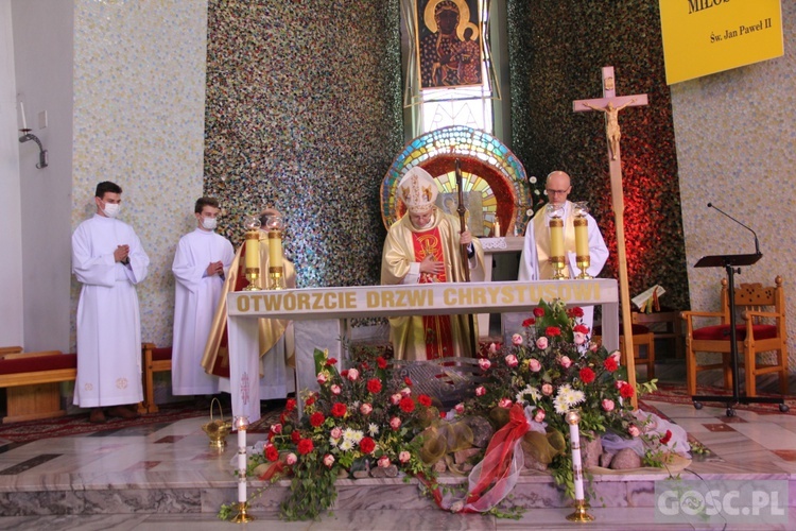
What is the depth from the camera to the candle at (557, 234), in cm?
437.5
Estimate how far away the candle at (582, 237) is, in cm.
434.8
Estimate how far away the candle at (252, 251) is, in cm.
441.0
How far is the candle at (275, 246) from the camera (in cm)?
443.8
